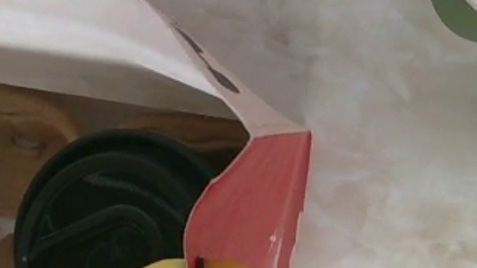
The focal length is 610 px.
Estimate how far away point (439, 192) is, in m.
0.314
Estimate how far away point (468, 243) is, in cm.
30.8
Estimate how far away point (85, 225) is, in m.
0.214
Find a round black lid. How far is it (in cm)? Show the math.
Pixel: (106, 208)
Endpoints: (13, 246), (208, 164)
Span in the image = sqrt((208 - 13)^2 + (246 - 164)^2) = 212 px
True span ≈ 7.7 cm
Distance = focal length * true span / span in the image = 610 * 7.7 / 212 = 22.2 cm
